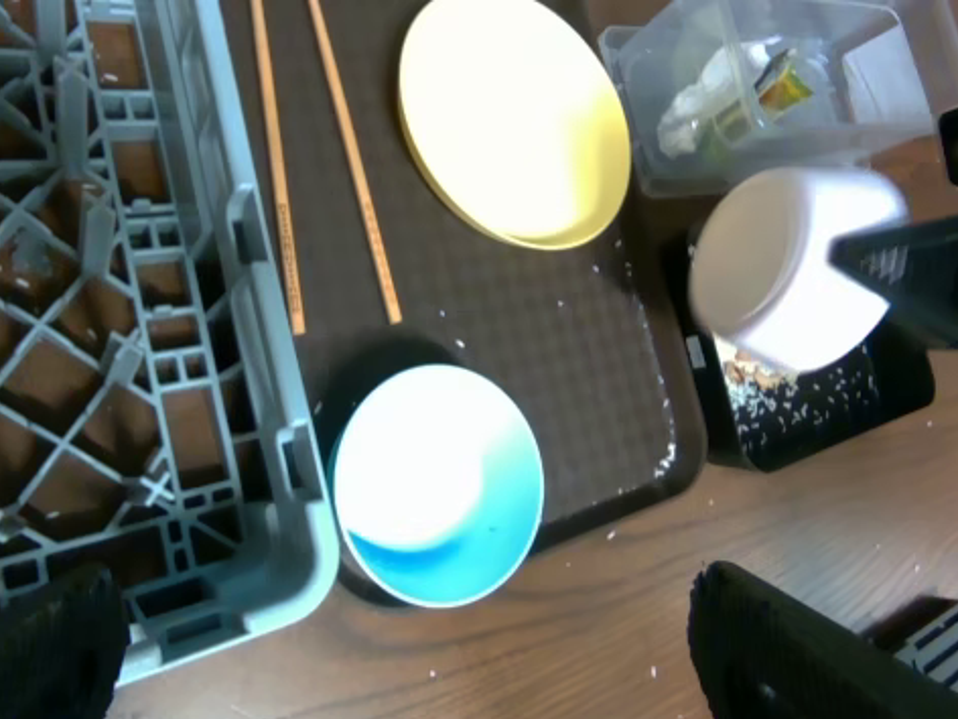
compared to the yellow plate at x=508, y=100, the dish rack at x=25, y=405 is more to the left in this shot.
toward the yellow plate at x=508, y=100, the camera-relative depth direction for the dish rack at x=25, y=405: farther
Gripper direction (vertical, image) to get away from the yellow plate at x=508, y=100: down.
